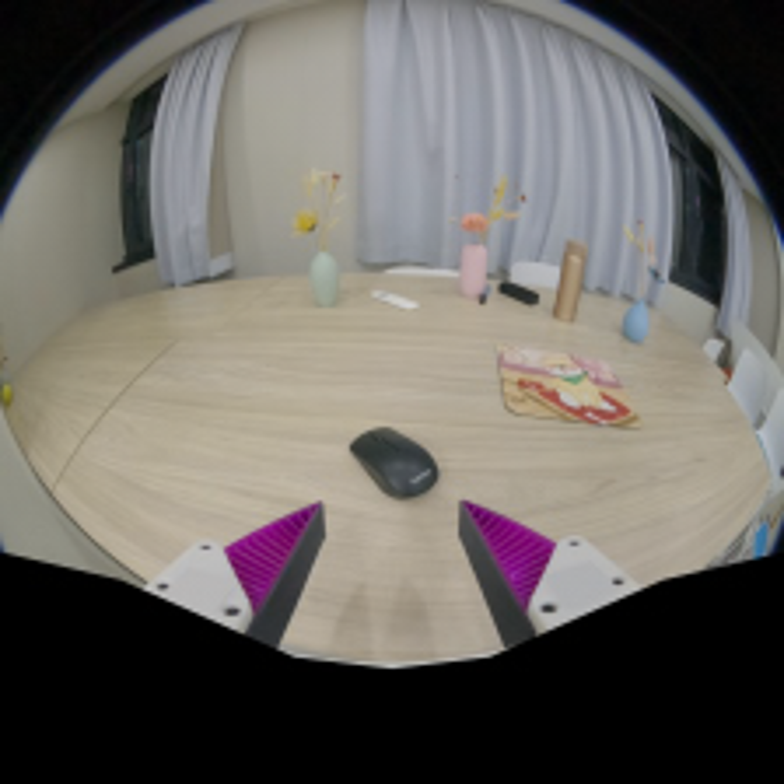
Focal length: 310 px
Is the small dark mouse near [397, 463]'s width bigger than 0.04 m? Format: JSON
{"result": true}
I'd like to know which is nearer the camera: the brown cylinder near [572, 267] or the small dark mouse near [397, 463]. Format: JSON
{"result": "small dark mouse"}
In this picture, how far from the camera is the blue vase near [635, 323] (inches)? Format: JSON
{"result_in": 23.5}
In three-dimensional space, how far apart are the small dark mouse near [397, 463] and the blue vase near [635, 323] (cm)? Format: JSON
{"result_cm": 74.0}
